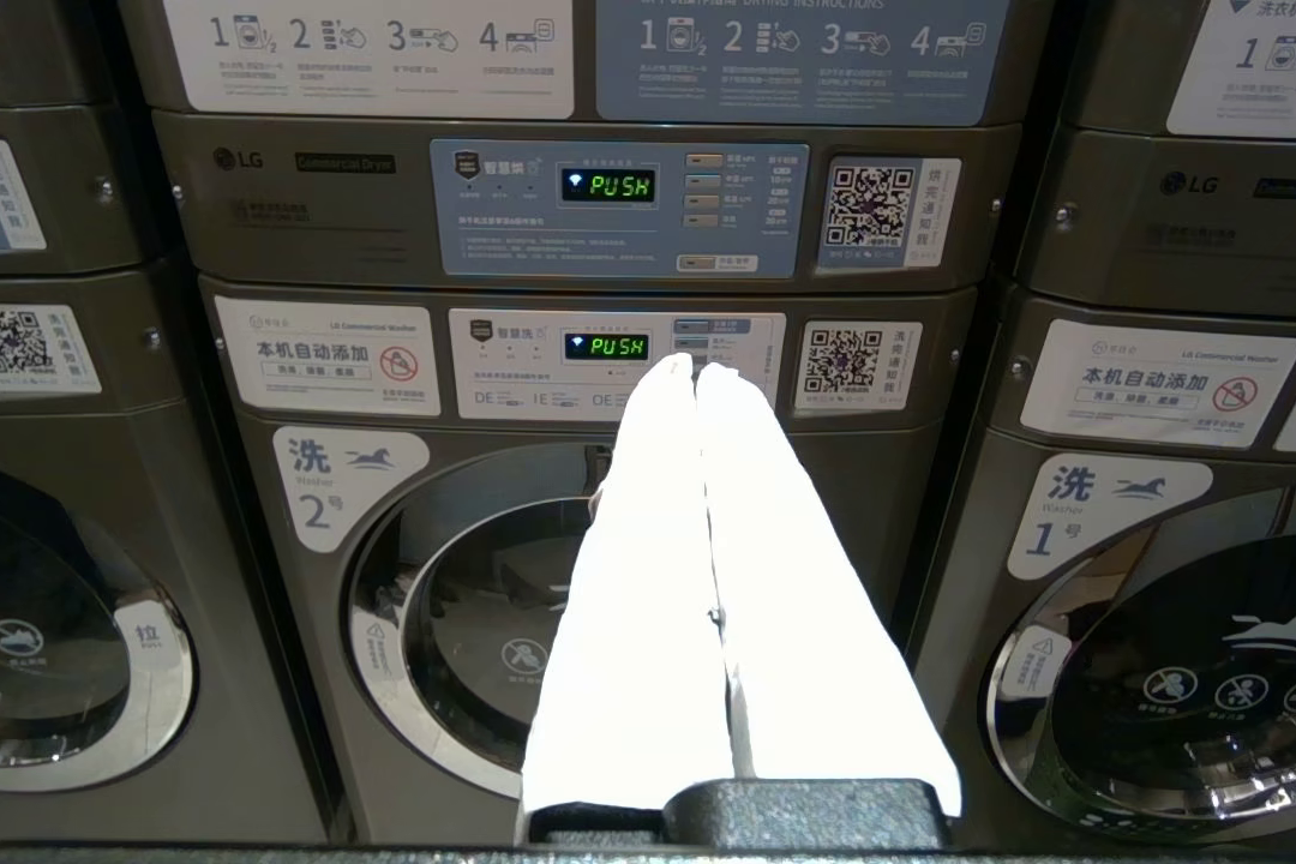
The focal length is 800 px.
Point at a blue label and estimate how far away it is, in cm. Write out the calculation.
Position in the image: (736, 61)
Edge pixels: (596, 62), (994, 62)
Span in the image = 994 - 596 = 398 px
Actual span ≈ 28.2 cm
Depth = focal length × actual span / span in the image = 800 × 28.2 / 398 = 56.7 cm
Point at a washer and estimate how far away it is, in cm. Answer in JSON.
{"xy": [1152, 649], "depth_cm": 82.8}
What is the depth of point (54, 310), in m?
0.670
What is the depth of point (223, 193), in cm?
60.7
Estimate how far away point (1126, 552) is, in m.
0.755
